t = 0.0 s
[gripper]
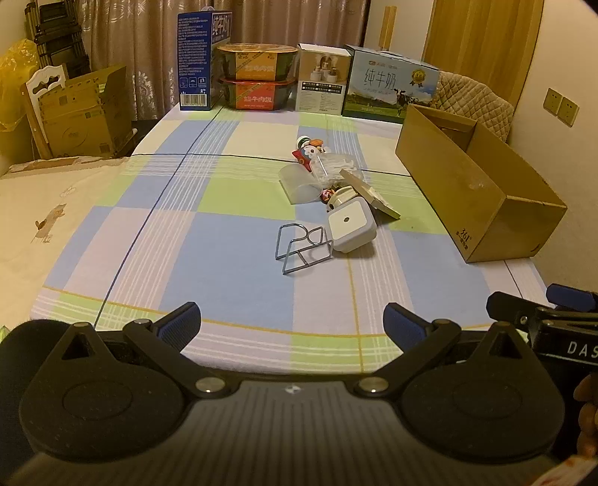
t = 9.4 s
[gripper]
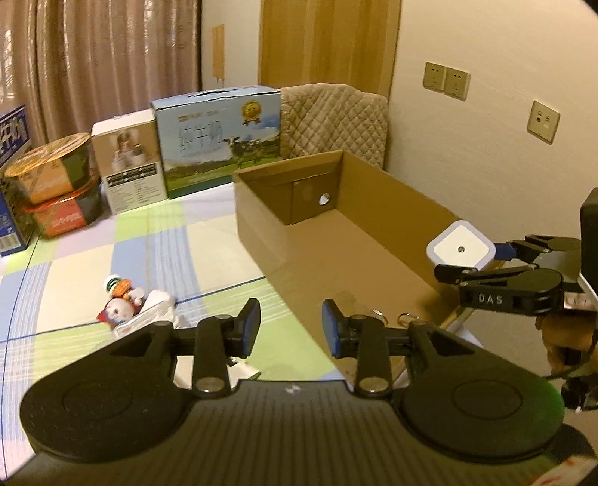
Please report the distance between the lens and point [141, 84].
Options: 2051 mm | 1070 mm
1070 mm
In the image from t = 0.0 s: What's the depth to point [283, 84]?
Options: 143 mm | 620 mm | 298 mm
620 mm
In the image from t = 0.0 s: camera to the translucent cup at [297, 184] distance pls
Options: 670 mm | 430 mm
430 mm
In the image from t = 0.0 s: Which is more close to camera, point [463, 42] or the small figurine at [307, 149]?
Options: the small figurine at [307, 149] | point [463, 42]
the small figurine at [307, 149]
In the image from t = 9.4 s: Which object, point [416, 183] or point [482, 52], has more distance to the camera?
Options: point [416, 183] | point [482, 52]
point [416, 183]
